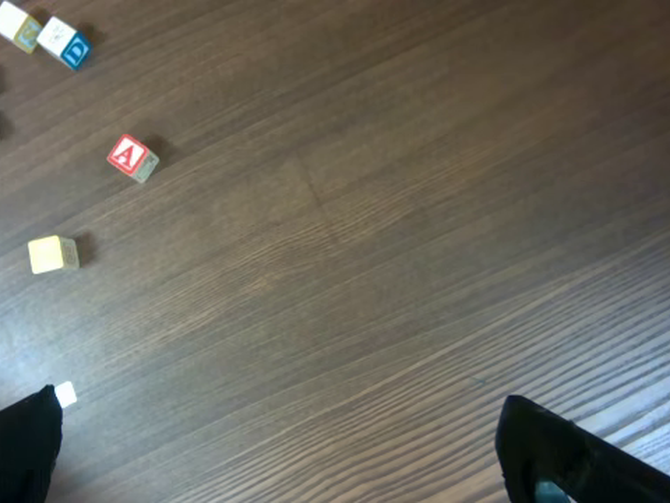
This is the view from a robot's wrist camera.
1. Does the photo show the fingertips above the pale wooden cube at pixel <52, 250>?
no
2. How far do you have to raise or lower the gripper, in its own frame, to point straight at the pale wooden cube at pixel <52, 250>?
100 mm down
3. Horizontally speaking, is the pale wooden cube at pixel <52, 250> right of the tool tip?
no
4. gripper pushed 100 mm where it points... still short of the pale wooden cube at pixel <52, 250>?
yes
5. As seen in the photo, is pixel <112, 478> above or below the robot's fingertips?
below
